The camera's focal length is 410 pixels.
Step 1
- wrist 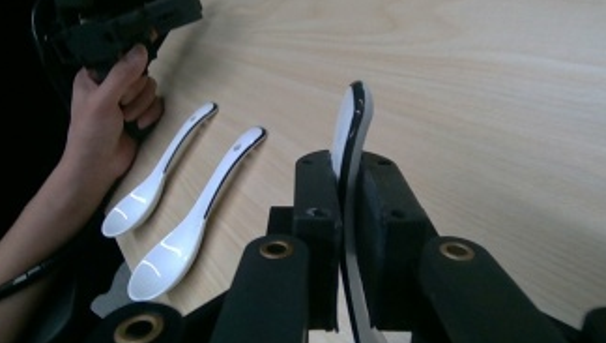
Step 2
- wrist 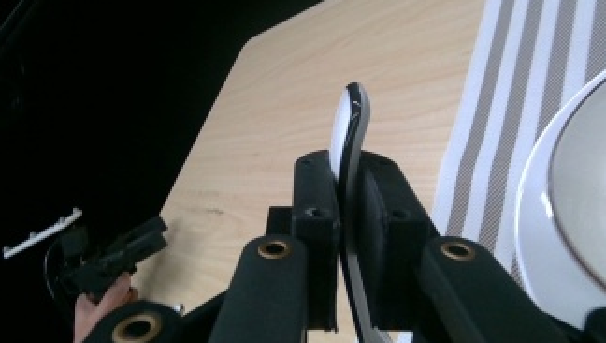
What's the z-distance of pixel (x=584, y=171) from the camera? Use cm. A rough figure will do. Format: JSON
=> {"answer_cm": 16}
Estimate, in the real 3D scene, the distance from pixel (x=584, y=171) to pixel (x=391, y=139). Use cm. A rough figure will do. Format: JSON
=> {"answer_cm": 19}
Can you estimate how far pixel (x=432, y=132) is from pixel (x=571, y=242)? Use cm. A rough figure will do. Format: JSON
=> {"answer_cm": 18}
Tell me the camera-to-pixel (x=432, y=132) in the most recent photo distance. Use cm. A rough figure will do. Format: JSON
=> {"answer_cm": 32}
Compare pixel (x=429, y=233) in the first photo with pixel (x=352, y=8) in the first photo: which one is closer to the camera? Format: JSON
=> {"answer": "pixel (x=429, y=233) in the first photo"}
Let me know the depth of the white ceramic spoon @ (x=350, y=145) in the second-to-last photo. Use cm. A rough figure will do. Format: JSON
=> {"answer_cm": 9}
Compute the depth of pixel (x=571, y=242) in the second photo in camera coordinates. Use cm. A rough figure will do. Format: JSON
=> {"answer_cm": 15}
